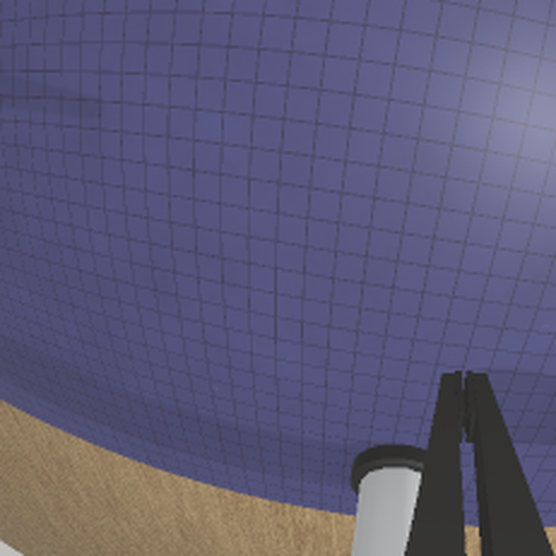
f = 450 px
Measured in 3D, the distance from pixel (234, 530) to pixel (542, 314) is 196.0 centimetres.
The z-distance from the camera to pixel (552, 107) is 21.2 centimetres.
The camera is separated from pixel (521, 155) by 23.2 centimetres.
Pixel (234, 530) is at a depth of 184.1 centimetres.
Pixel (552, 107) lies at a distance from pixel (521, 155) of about 3.6 centimetres.
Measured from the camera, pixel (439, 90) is 23.0 centimetres away.
